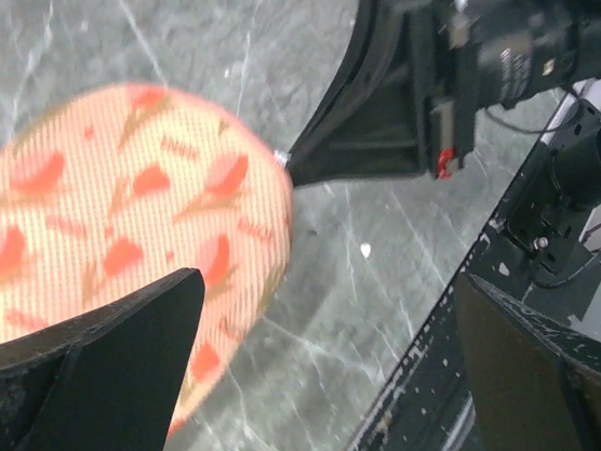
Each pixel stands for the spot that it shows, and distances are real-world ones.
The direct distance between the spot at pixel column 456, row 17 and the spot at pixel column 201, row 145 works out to 0.148 m.
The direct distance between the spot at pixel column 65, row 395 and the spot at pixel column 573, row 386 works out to 0.083 m.
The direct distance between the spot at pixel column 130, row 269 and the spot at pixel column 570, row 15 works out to 0.256 m.
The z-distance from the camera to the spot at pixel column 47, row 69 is 0.351 m.
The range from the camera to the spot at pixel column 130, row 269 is 0.261 m.
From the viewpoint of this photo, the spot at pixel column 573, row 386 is 0.069 m away.
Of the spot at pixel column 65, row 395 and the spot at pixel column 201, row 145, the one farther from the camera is the spot at pixel column 201, row 145.
